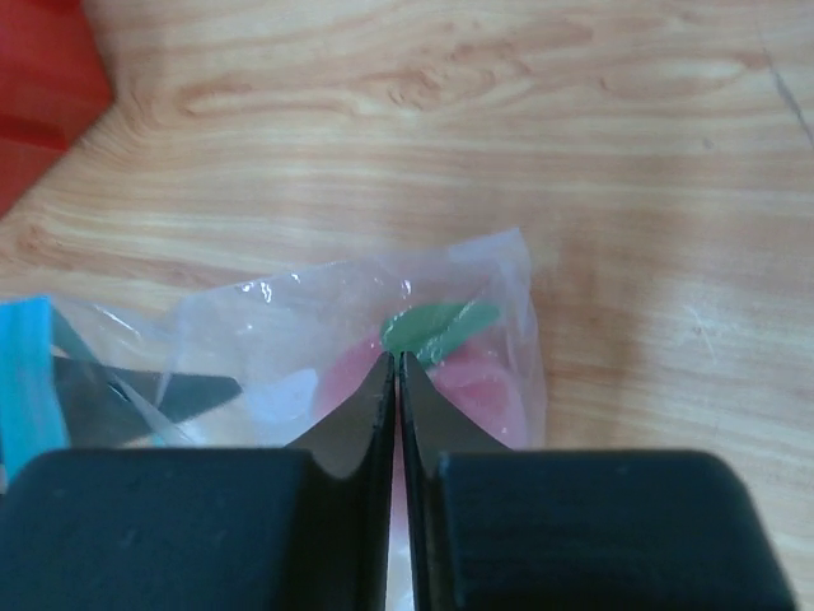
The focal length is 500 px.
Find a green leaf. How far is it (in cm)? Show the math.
Location: (430, 330)
Edges: (431, 304), (451, 352)
Size in the image = sqrt((451 - 431)^2 + (352 - 304)^2) = 52 px
Physical size ≈ 1.7 cm
Depth = focal length * physical size / size in the image = 500 * 1.7 / 52 = 16.3 cm
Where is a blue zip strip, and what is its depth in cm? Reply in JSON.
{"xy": [20, 350], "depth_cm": 14.4}
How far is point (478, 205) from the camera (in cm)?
19.8
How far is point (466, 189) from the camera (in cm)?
20.0
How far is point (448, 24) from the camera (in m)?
0.199
